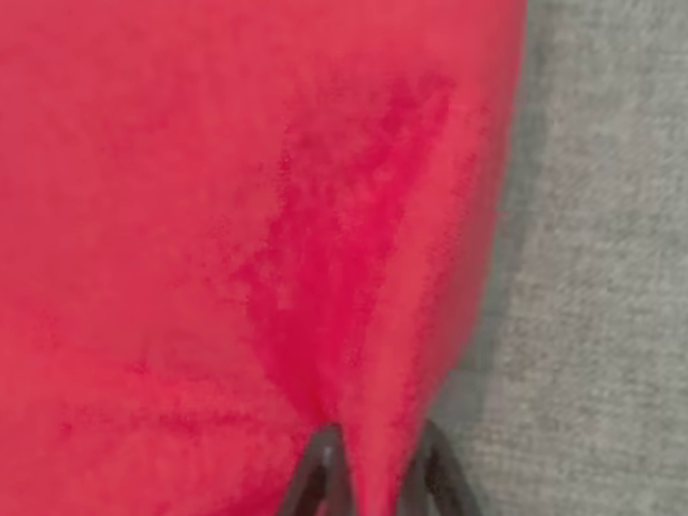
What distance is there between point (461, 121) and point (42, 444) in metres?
0.078

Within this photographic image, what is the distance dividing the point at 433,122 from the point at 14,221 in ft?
0.234

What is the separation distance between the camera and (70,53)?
0.445ft

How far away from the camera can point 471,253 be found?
0.106m

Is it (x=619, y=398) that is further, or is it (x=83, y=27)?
(x=83, y=27)

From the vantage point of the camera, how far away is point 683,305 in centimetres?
10.0

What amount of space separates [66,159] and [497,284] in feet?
0.238

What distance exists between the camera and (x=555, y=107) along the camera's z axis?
0.114 meters

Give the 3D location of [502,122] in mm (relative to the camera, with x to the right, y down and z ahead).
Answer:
(21, -17, 110)

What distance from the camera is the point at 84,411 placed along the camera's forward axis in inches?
4.80

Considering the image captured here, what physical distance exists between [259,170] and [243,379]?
0.100 ft

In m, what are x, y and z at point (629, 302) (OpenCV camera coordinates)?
(0.036, 0.006, 0.102)

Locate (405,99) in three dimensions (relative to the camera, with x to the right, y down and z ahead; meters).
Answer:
(0.008, -0.021, 0.114)

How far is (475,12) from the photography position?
0.374ft

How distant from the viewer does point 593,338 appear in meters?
0.102

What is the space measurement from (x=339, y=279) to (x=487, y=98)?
1.21 inches

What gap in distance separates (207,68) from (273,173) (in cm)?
2.0

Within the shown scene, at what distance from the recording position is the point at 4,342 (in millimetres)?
130

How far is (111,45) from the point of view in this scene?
0.133 meters
